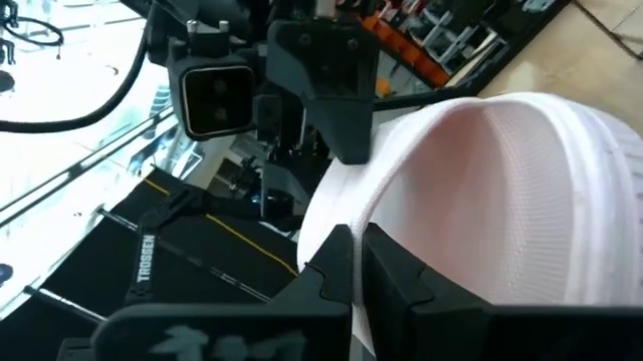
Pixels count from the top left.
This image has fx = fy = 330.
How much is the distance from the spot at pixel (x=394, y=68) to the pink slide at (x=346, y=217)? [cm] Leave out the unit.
247
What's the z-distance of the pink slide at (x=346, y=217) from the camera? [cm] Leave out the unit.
11
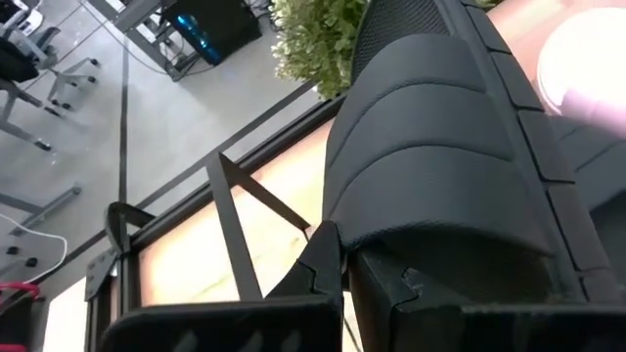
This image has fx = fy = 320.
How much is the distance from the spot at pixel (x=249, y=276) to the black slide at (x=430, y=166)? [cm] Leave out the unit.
10
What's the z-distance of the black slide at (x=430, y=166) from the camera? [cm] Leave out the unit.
8
